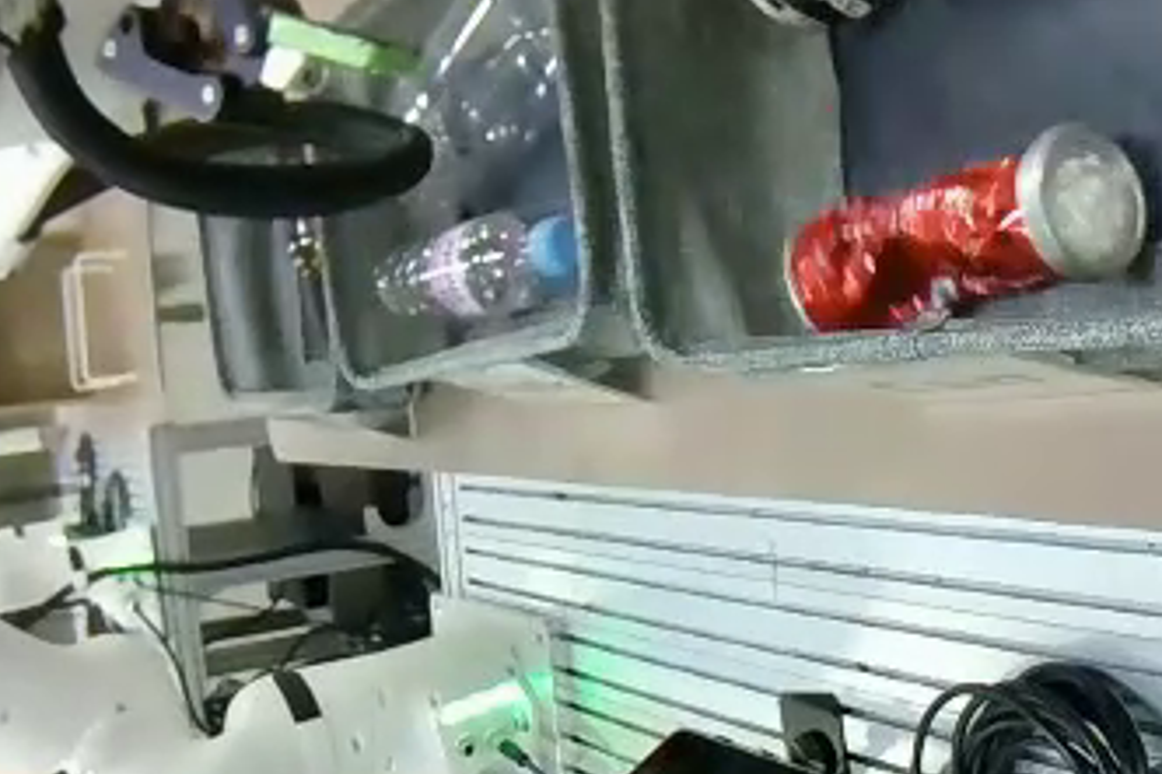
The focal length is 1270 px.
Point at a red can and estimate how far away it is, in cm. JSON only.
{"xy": [1051, 215], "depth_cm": 36.6}
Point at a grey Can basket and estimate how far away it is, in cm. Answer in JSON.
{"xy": [733, 110], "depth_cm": 51.2}
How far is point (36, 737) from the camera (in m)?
0.818
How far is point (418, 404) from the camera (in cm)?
87.2
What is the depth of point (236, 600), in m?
2.399
